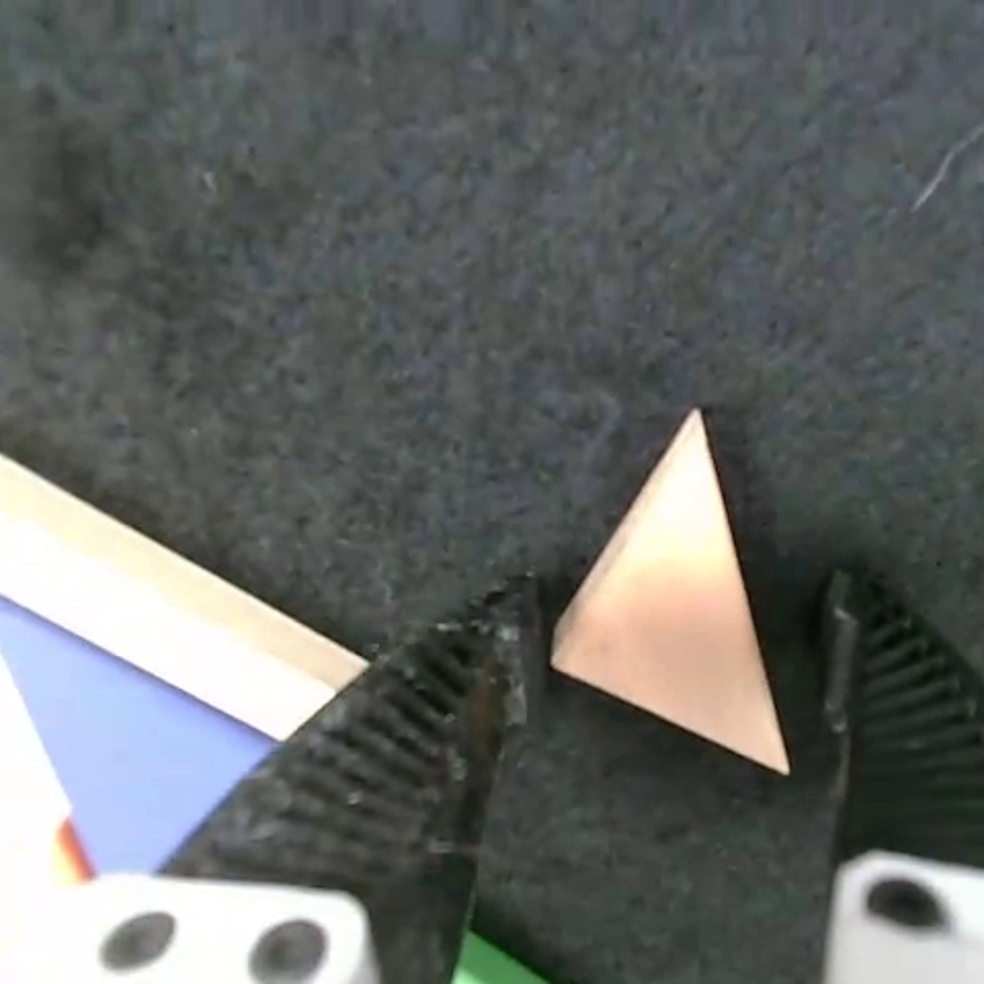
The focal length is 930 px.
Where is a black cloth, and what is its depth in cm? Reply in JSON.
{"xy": [355, 296], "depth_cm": 10.3}
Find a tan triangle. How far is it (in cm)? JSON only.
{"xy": [657, 630], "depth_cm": 11.0}
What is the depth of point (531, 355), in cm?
10.6
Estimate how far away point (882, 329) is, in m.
0.107
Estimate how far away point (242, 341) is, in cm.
10.4
